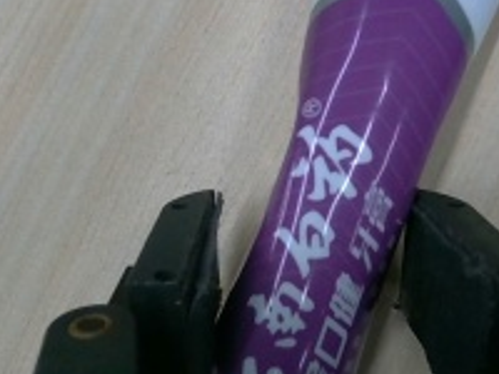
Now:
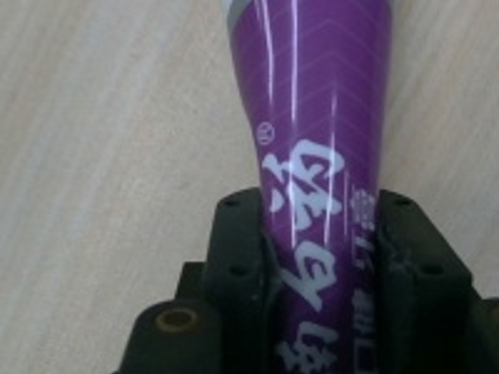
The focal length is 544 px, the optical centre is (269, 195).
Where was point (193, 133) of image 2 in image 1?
[183, 119]
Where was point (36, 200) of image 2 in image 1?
[27, 188]
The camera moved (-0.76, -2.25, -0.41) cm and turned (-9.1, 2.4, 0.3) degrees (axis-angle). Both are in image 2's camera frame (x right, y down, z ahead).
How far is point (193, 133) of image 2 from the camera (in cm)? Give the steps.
Same point in image 1: (183, 119)
Lens distortion: small
With the camera's turn undone = (183, 119) rotated by (9.1, -2.4, -0.3) degrees = (155, 28)
Shift in y = 28 − 133 = -105 px
Pixels from centre = 28 − 195 = -167 px
Depth = (focal length × move down − pixels from centre × move ahead) ÷ shift = (544 × (-2.25) − (-167) × (-0.41)) ÷ (-105) = (-1224 − 68.47) ÷ (-105) = -1292.47 ÷ (-105) = 12.3 cm
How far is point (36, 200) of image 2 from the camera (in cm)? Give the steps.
Same point in image 1: (27, 188)
Lens distortion: small
With the camera's turn undone = (27, 188) rotated by (9.1, -2.4, -0.3) degrees = (-5, 101)
Shift in y = 101 − 200 = -99 px
Pixels from centre = 101 − 195 = -94 px
Depth = (focal length × move down − pixels from centre × move ahead) ÷ shift = (544 × (-2.25) − (-94) × (-0.41)) ÷ (-99) = (-1224 − 38.54) ÷ (-99) = -1262.54 ÷ (-99) = 12.8 cm
